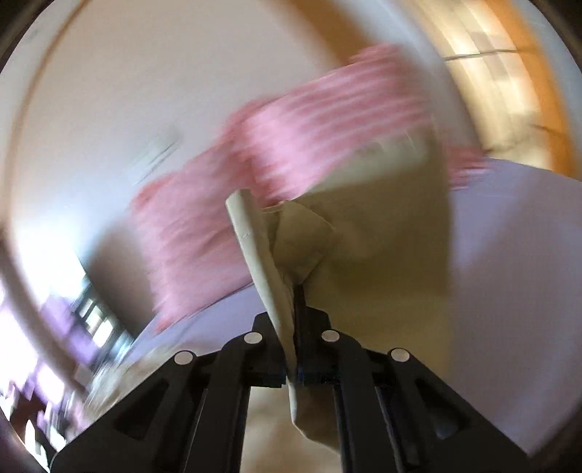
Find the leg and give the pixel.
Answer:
[382, 255]

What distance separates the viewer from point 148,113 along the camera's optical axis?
547mm

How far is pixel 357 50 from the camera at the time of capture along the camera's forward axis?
43.8cm

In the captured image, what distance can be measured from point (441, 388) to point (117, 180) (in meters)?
0.95

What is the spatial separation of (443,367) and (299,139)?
1.433ft

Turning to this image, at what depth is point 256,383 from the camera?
0.07 metres

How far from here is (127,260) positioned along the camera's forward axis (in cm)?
76.5

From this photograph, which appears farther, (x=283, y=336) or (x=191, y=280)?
(x=191, y=280)

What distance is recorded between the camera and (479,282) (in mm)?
170

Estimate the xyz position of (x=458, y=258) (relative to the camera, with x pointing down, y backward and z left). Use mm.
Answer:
(26, -219, -208)

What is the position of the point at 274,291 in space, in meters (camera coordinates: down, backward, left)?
(0.022, -0.088, 0.006)

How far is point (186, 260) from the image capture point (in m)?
0.54

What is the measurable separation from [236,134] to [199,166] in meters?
0.13

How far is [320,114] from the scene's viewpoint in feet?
1.34

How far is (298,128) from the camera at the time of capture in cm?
42.4

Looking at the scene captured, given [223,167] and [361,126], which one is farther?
[223,167]

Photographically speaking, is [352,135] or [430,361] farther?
[352,135]

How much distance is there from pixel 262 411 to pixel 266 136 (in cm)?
50.3
